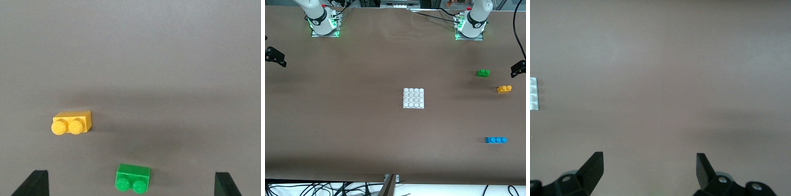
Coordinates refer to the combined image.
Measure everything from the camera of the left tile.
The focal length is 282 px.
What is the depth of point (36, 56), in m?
0.54
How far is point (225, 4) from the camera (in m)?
0.52
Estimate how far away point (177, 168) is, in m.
0.56
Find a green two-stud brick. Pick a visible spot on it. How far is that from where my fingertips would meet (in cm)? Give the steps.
Where the fingertips would meet: pixel (133, 177), depth ~ 16.4 cm
Green two-stud brick: pixel (134, 177), depth ~ 52.8 cm
Ahead = object depth - fingertip depth = 52.8 - 16.4 = 36.4 cm
Right of the fingertips ~ -2.1 cm
Down from the fingertips ~ 13.7 cm
Straight-line distance = sqrt(ahead**2 + right**2 + down**2) = sqrt(36.4**2 + (-2.1)**2 + 13.7**2) = 38.9 cm
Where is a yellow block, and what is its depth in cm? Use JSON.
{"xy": [72, 123], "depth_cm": 50.3}
